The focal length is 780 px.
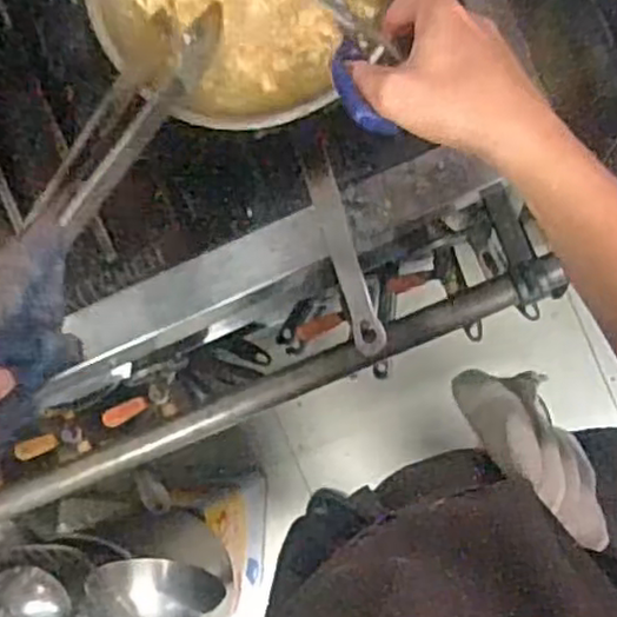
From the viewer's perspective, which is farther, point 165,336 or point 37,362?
point 165,336

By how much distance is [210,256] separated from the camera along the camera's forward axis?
0.757 meters

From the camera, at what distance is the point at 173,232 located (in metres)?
0.746

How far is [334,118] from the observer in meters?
0.684

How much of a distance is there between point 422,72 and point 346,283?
30.4cm

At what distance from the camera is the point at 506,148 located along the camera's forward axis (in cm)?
44.4

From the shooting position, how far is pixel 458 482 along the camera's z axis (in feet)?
1.433

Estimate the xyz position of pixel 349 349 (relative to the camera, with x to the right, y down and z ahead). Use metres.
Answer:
(0.043, 0.042, 0.777)

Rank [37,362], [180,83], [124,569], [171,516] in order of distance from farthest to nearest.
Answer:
[171,516] > [124,569] > [180,83] > [37,362]

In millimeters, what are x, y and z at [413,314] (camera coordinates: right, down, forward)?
(107, 8, 775)

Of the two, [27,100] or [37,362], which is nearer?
[37,362]

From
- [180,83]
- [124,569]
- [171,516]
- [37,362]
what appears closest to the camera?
[37,362]

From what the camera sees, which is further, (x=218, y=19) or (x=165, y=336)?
(x=165, y=336)

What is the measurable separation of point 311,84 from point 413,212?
141 mm

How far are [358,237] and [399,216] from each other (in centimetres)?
4.2

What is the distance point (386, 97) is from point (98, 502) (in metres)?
0.945

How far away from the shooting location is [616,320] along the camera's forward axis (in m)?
0.422

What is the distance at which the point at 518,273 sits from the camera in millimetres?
745

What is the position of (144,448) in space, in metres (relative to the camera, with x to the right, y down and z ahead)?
(-0.168, 0.148, 0.830)

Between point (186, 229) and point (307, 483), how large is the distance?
34.98 inches

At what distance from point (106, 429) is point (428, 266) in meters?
0.367

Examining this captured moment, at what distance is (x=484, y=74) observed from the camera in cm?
45.7

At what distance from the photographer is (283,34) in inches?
27.25
